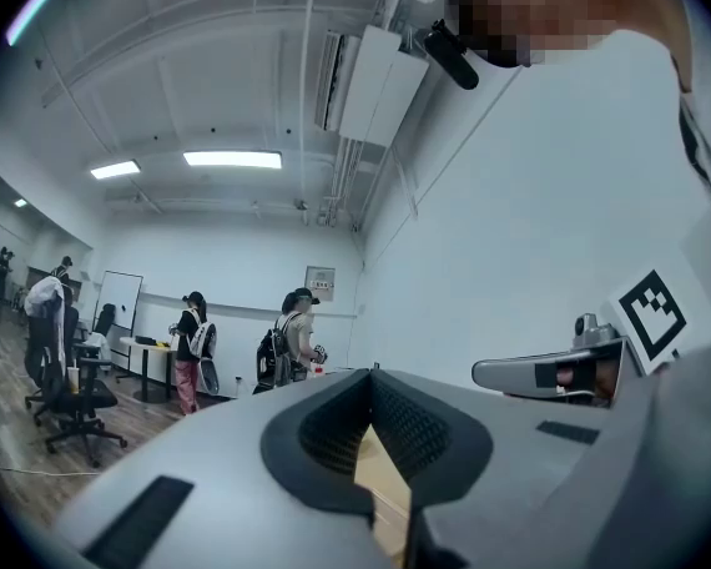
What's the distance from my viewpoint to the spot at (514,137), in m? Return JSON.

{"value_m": 0.510}

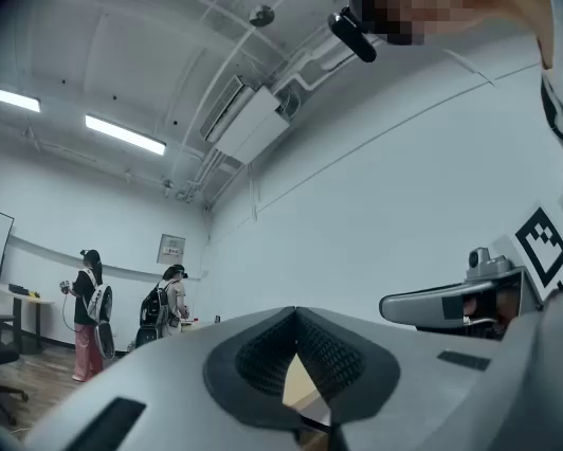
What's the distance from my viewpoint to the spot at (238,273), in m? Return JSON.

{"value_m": 2.005}

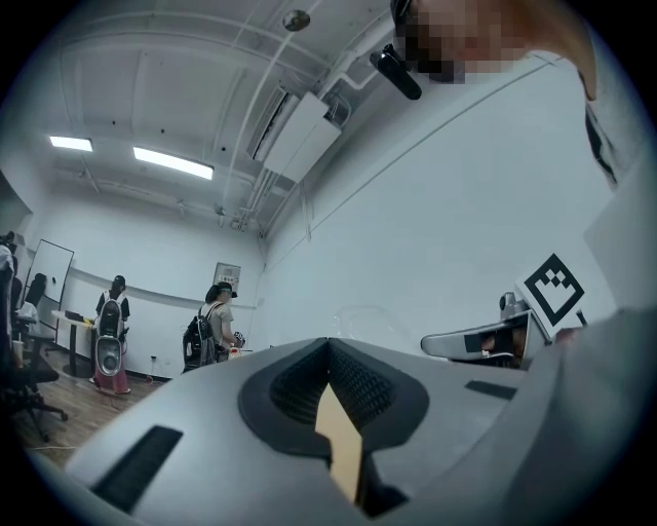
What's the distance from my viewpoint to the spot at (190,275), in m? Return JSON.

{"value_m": 2.163}

